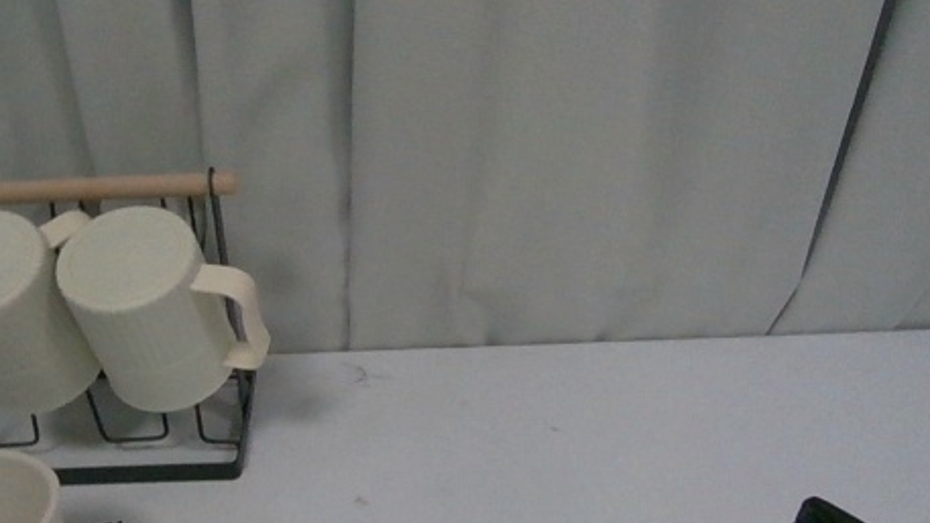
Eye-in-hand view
Query: How far should the jaws open to grab the cup at (139, 285) in inches? Number only.
Result: 3.3
Query: What is the distance between the camera and the cup at (139, 285) in inches? Number only.
Result: 16.2
Query: What's the span of the cup at (139, 285) along its longest direction in inches? Number only.
Result: 4.6
